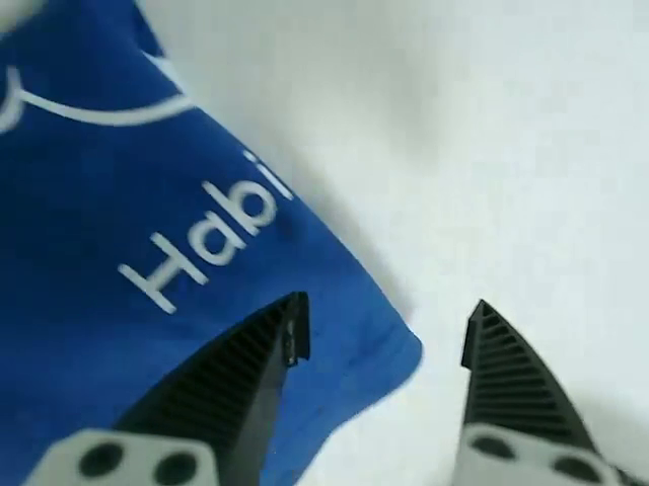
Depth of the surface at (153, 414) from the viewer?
Along the camera's viewing axis, the surface at (153, 414) is 0.085 metres out.
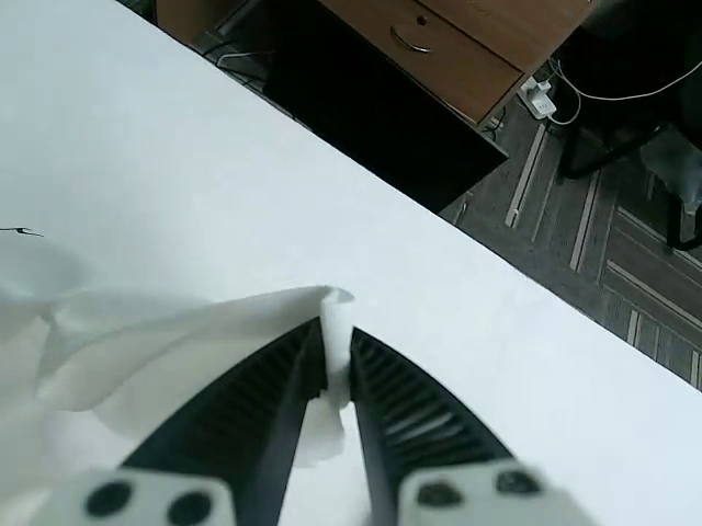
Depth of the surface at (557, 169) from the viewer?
Along the camera's viewing axis, the surface at (557, 169) is 1.640 metres out.
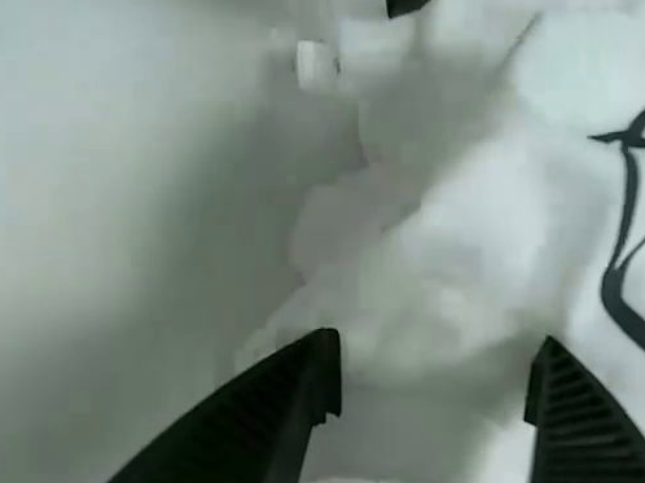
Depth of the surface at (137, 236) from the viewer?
Along the camera's viewing axis, the surface at (137, 236) is 0.172 metres out.
